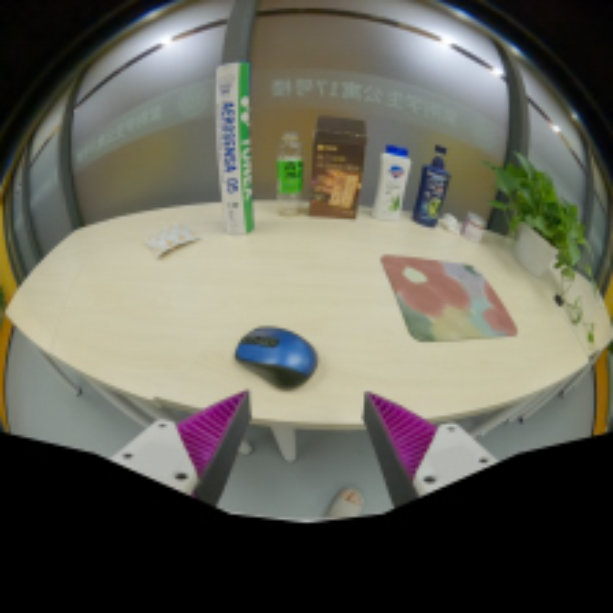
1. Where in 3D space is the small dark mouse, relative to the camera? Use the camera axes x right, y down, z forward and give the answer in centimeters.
(-2.4, 5.4, 23.5)
